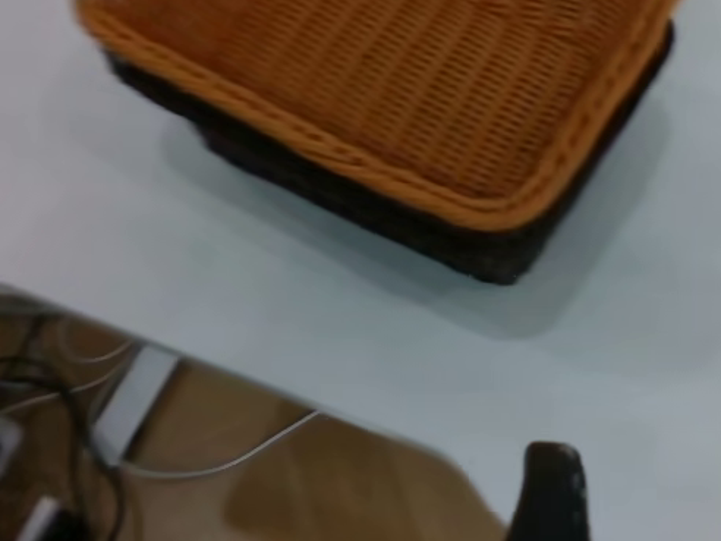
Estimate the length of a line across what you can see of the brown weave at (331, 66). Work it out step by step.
Real span ≈ 26.9 cm
Opposite edges: (139, 66), (645, 66)
Apparent span = 645 - 139 = 506 px
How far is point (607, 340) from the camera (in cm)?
52.7
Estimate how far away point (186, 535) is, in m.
1.465
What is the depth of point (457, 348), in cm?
53.4
